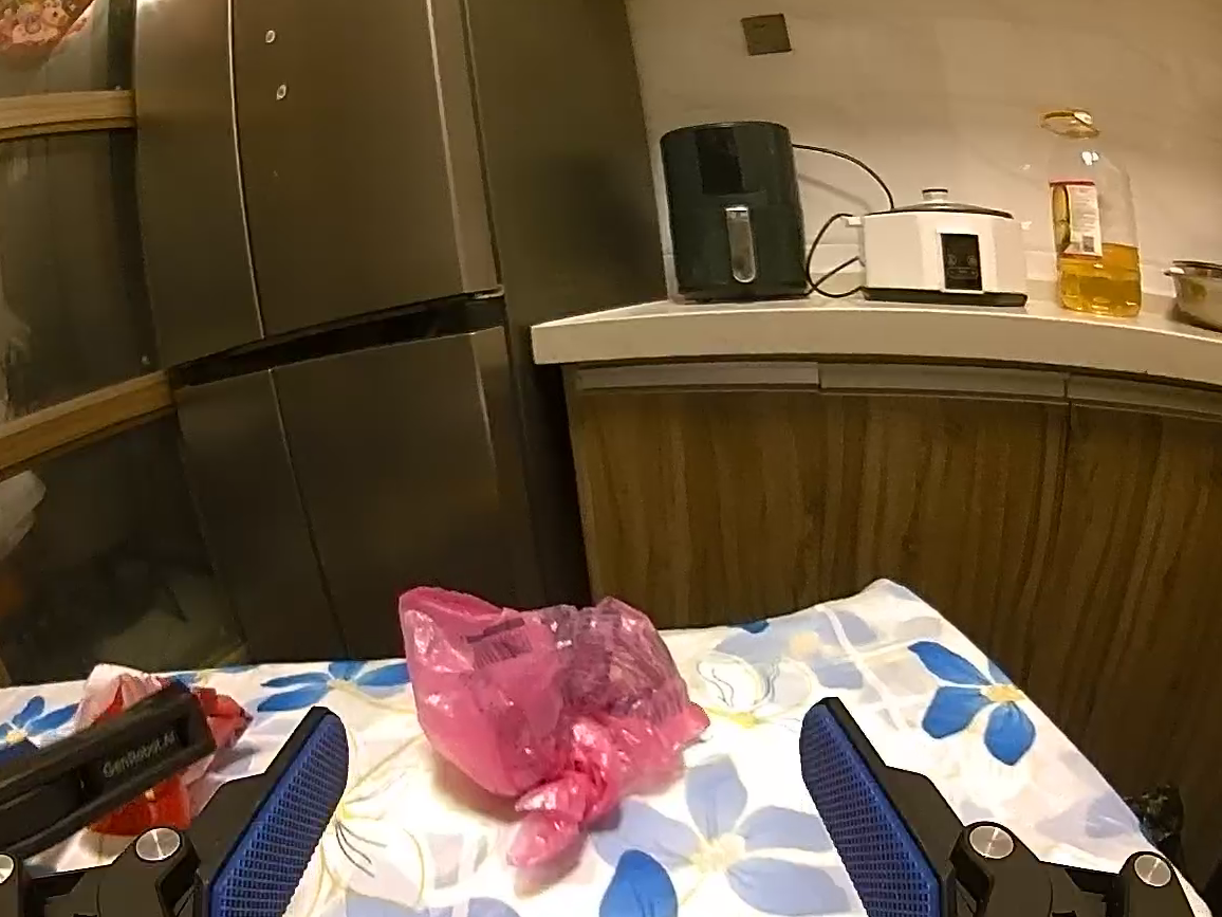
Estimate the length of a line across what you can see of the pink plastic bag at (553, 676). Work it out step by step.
Actual span ≈ 9.6 cm
Edges: (440, 752), (644, 616)
Span in pixels = √((644 − 440)² + (752 − 616)²) = 245 px
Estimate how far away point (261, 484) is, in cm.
93.5
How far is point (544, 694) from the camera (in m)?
0.23
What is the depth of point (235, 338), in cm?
84.3
